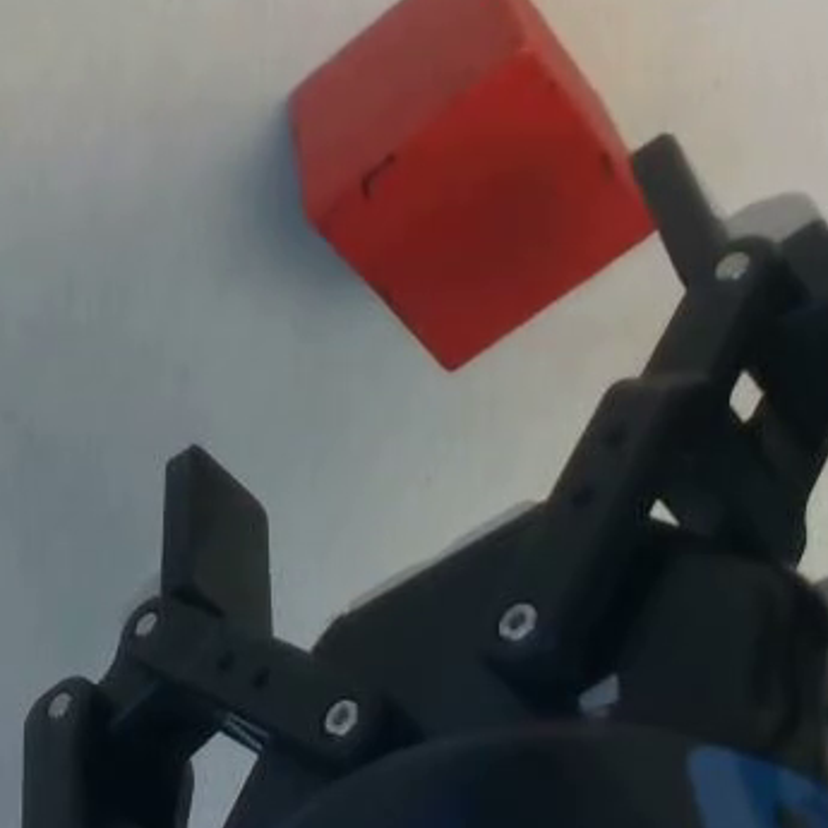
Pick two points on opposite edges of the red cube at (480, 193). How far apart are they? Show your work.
True size ≈ 6.7 cm
Opposite edges: (363, 33), (558, 298)
Size in the image = sqrt((558 - 363)^2 + (298 - 33)^2) = 329 px
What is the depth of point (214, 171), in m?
0.32
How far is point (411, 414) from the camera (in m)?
0.36
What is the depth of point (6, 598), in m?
0.40
